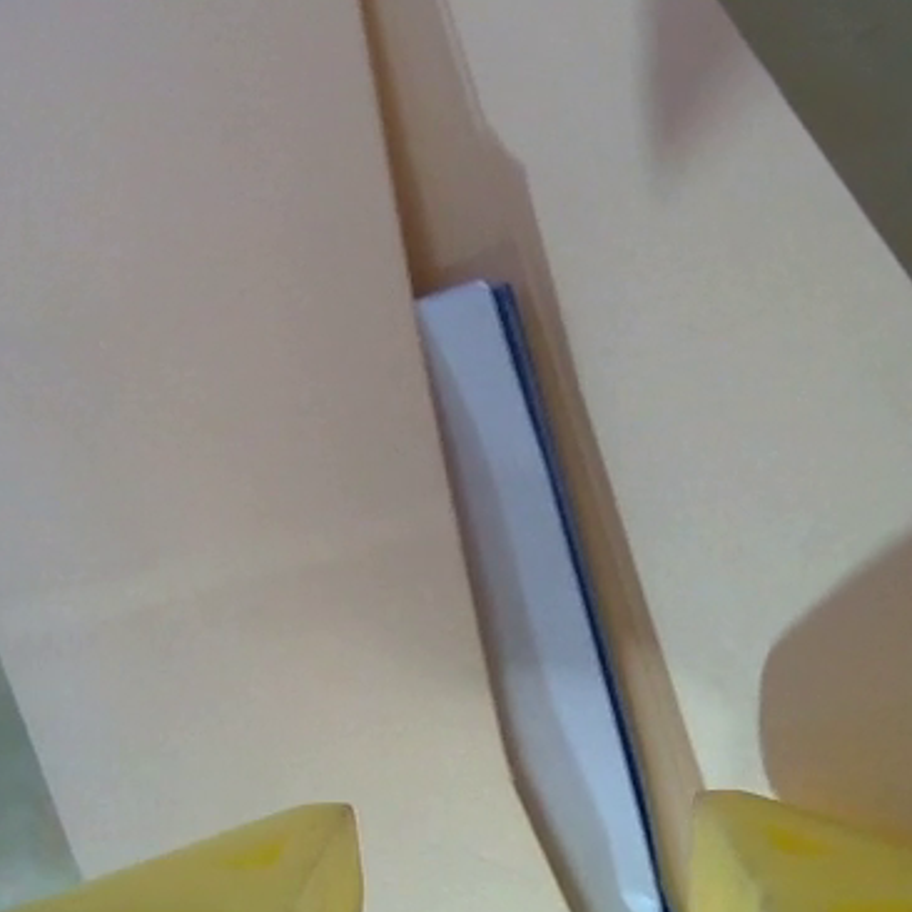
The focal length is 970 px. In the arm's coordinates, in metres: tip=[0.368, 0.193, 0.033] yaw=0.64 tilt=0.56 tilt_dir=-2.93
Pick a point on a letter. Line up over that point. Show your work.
Letter: pixel (539, 611)
Going straight down, the gripper lands at: (606, 754)
Offset right in the image: about -0.008 m
Offset up in the image: about 0.016 m
Image right, in the arm's axes = (cos(yaw), sin(yaw)) = (cos(0.64), sin(0.64)) = (0.802, 0.597)
Image up, in the arm's axes = (-sin(yaw), cos(yaw)) = (-0.597, 0.802)
Move = offset right * image right + offset up * image up = -0.008 * (0.802, 0.597) + 0.016 * (-0.597, 0.802) = (-0.016, 0.008) m
New position = tip + move = (0.368, 0.193) + (-0.016, 0.008) = (0.352, 0.201) m
Distance to move = sqrt((-0.016)^2 + 0.008^2) = 0.018 m
Lined up to begin with (within 0.02 m)? 0.018 < 0.02, so yes
